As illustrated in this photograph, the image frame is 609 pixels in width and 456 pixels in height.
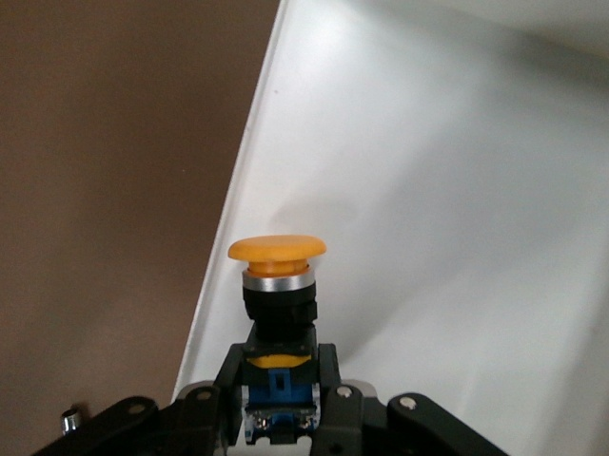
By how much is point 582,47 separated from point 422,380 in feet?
0.640

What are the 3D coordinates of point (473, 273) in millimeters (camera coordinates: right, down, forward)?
(92, 24, 203)

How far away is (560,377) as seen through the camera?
21.0cm

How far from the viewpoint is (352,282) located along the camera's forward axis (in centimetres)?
20.5

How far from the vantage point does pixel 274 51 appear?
0.186 meters

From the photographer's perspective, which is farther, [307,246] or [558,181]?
[558,181]

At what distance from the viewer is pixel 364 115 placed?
0.631ft

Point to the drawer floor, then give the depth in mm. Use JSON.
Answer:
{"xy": [428, 190], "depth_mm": 197}

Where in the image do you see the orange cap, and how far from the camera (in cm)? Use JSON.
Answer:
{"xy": [277, 249], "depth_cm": 13.9}

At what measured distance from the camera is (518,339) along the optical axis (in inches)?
8.17

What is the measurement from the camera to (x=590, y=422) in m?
0.213

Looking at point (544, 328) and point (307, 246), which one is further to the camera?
point (544, 328)

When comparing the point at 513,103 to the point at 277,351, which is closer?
the point at 277,351

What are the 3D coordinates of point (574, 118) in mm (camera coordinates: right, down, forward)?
(141, -59, 192)

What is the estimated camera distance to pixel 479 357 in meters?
0.209

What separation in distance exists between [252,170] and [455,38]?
12.5 centimetres

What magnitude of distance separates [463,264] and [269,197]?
0.370 feet

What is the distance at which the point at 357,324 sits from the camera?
0.682 feet
